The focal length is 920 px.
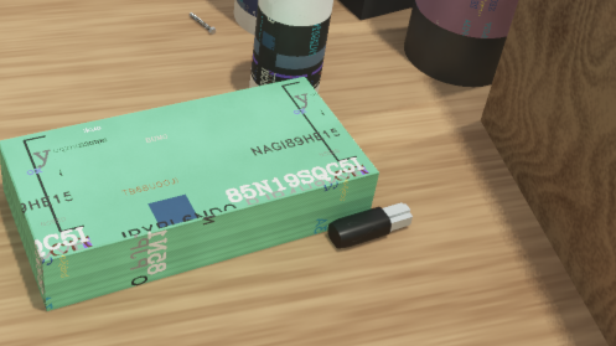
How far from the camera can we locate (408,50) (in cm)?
63.9

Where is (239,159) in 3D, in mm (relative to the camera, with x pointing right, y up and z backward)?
(-36, 7, -488)

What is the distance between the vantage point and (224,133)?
1.647 feet

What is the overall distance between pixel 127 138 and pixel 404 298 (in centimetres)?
16.8

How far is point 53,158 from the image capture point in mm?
471

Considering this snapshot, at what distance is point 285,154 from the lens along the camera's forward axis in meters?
0.496

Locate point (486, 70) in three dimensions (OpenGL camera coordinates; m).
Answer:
(0.119, 0.069, -0.618)

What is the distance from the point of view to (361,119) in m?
0.585

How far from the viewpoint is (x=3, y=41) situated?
599mm

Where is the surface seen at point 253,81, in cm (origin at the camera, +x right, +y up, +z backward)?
(-3.4, 5.8, -57.8)

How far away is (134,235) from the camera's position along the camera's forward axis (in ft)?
1.442

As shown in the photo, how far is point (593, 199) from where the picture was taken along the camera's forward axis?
0.479 meters

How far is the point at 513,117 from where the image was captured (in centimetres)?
55.6
